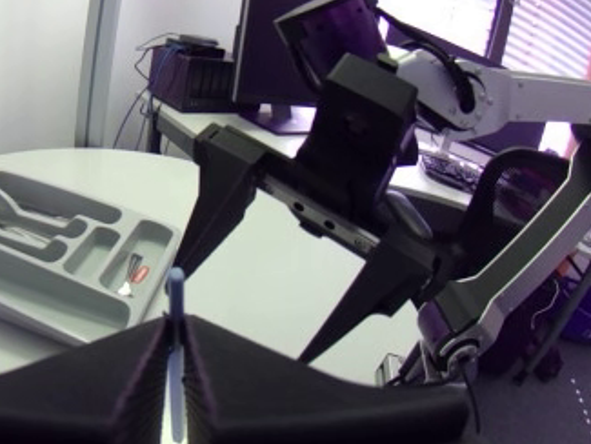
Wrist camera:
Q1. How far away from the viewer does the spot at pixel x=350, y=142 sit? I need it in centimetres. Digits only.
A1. 20.6

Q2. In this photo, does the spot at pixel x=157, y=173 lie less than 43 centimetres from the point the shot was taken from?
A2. no

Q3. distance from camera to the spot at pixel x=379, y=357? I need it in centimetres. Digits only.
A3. 56.0

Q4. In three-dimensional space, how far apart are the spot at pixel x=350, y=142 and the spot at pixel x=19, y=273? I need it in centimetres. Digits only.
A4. 45.0

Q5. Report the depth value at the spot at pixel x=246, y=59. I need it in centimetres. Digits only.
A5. 117.1

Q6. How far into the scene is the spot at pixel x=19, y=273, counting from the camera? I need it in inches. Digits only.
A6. 17.0

